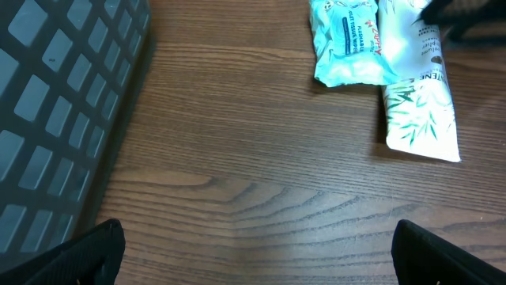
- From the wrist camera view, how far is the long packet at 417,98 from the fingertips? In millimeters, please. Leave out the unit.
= 208
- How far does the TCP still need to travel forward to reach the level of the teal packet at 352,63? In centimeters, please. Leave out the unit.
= 18.3
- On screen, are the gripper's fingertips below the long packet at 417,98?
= yes
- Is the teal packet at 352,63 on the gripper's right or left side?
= right
